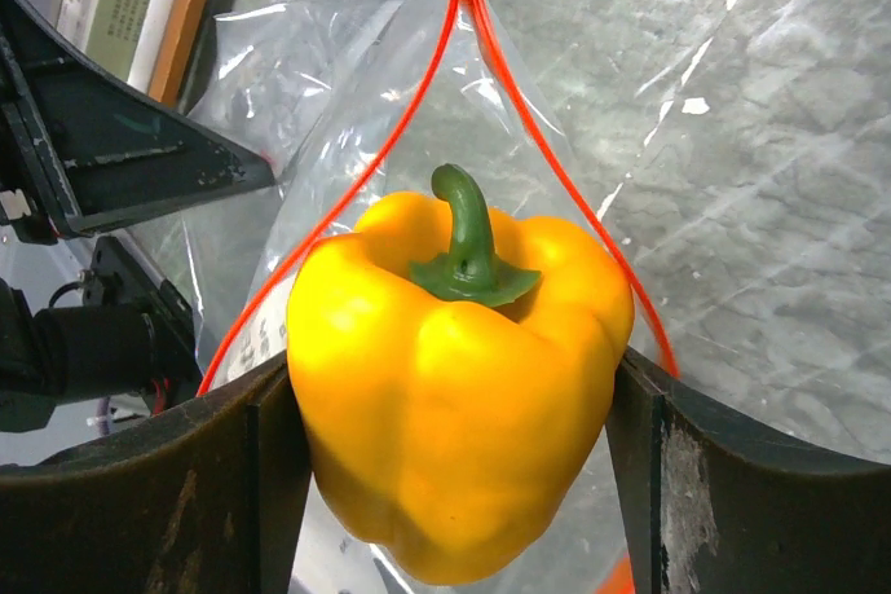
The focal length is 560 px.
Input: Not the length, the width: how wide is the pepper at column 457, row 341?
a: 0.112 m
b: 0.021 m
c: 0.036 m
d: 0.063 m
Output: d: 0.063 m
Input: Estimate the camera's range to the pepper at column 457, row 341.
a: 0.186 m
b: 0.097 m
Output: b: 0.097 m
